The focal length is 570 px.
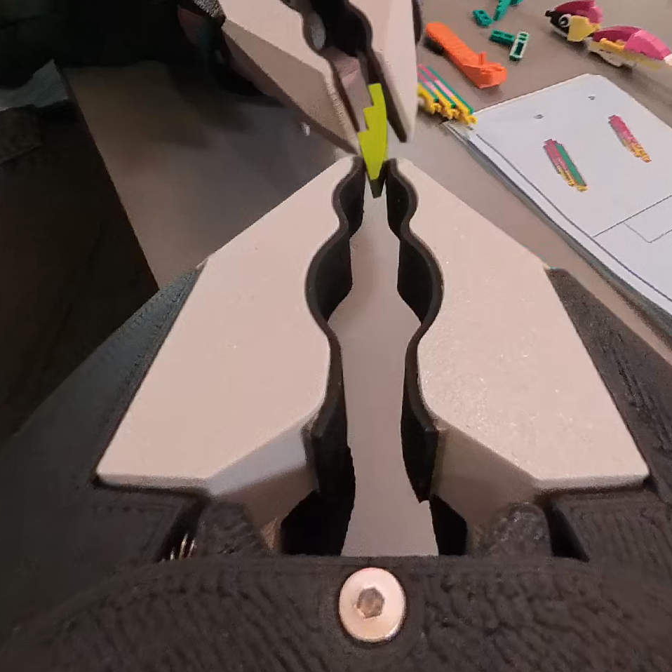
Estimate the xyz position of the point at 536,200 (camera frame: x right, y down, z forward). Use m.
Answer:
(0.098, -0.068, 0.258)

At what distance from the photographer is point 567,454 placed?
70 millimetres

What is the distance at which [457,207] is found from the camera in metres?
0.107

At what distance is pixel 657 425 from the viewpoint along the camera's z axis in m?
0.071

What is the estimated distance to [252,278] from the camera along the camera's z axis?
0.313 feet

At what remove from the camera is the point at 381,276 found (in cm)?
23.1

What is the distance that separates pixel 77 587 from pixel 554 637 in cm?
4.5

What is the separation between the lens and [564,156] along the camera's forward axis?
277 mm

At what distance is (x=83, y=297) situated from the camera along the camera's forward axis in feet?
1.203

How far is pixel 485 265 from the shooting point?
9.5 cm

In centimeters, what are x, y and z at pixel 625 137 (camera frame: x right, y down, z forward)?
(16.5, -11.4, 29.1)

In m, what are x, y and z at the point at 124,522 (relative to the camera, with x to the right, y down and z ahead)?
(-0.022, 0.018, 0.068)

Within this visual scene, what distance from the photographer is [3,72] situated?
0.297 m
